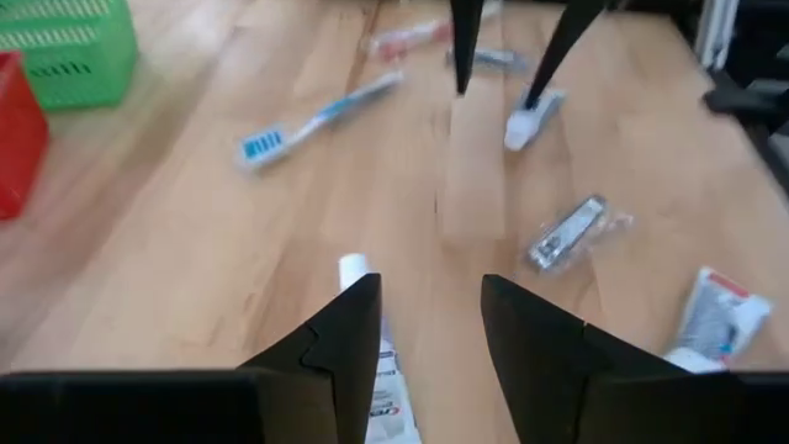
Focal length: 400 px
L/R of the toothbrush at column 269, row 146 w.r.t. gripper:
left
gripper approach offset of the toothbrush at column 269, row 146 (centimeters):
18.4
